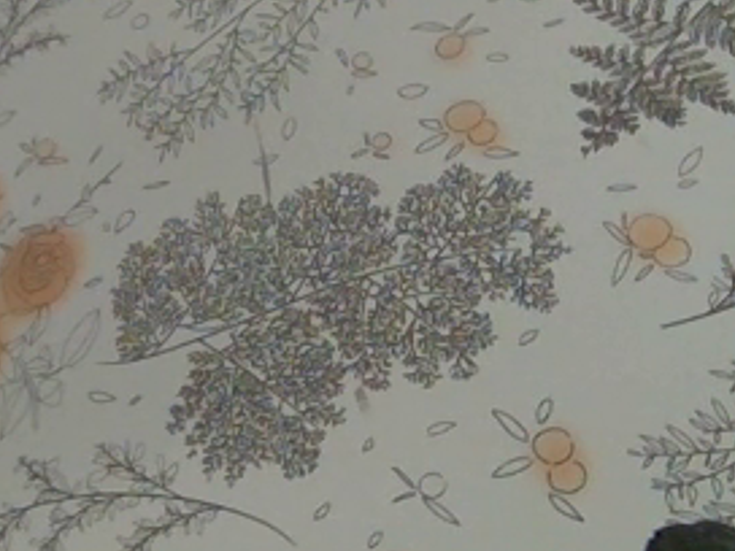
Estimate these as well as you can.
Please verify whether the lens is less than 60cm from the spot at (x=398, y=368). Answer yes or no.
Yes.
camera to the spot at (x=298, y=392) distance pls
I need it in centimeters. Digits only.
33.6
What's the range from the camera to the spot at (x=63, y=293)? I need it in centimeters. Digits only.
36.4
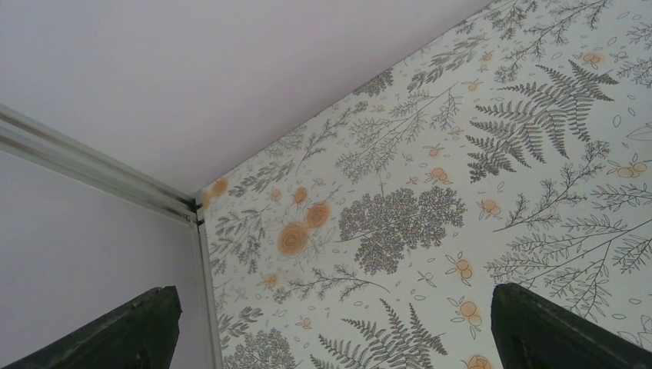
Please verify whether the lens is less than 50cm from the spot at (x=287, y=281). Answer yes or no.
Yes.
camera to the spot at (x=174, y=70) distance pls
I need it in centimeters. Digits only.
35.8
What's the range from the camera to the spot at (x=58, y=320)? I need it in centimeters. Digits only.
29.6
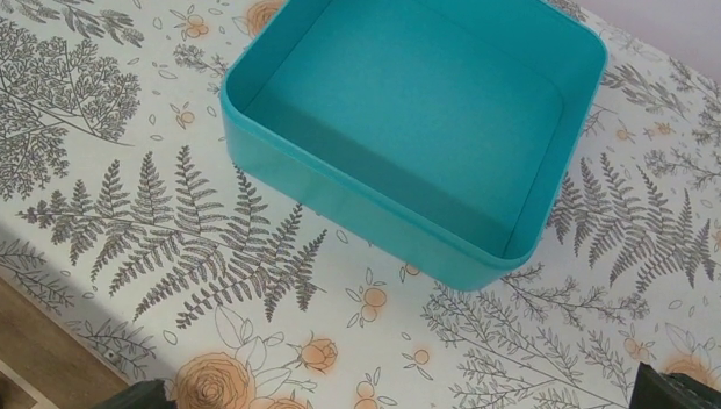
Please verify whether the lens is less than 70cm from the spot at (x=261, y=67). Answer yes or no.
Yes.
camera to the spot at (x=348, y=178) distance pls
I need it in centimeters. Digits only.
24.8
What's the range from the camera to the spot at (x=504, y=287)? I need it in centimeters. Digits only.
30.3
